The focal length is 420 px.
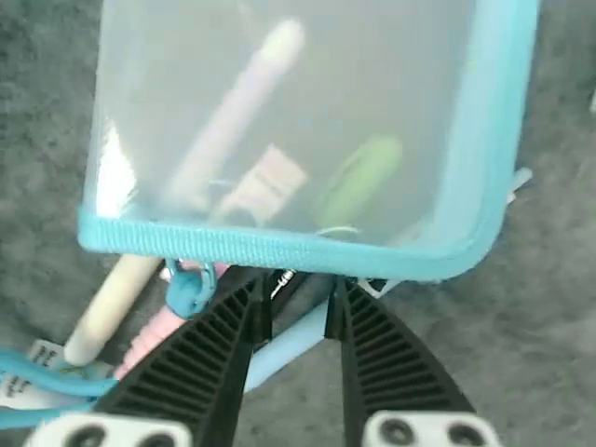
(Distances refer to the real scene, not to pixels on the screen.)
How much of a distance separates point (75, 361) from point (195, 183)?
81 mm

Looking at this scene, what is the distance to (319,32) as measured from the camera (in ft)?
0.471

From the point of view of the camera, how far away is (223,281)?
6.16 inches

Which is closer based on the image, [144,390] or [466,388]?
[144,390]

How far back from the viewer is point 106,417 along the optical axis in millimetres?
74

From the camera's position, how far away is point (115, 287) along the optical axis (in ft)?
0.499

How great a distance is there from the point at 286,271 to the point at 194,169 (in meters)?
0.049

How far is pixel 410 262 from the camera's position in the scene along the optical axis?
0.127 metres

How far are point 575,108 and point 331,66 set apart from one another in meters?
0.092

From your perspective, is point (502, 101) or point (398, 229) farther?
point (398, 229)

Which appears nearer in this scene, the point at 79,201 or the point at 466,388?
the point at 79,201

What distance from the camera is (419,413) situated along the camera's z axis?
0.079m

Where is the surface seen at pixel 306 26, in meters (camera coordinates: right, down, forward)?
(0.000, -0.067, 0.143)

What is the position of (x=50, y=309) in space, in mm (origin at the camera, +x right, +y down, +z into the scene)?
(-94, 32, 155)

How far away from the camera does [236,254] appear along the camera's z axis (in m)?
0.124

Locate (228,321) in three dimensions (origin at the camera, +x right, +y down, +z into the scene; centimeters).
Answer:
(-2.1, 2.6, 11.0)

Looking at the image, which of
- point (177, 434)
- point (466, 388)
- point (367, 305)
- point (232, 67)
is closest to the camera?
point (177, 434)

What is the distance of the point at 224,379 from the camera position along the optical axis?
0.091 metres

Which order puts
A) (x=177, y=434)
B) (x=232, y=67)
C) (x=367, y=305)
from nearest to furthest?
(x=177, y=434) < (x=367, y=305) < (x=232, y=67)

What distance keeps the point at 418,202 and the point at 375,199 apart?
0.053 feet

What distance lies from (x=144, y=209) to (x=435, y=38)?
11.8 centimetres

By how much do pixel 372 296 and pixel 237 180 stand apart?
0.065m

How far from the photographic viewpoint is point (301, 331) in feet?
0.522
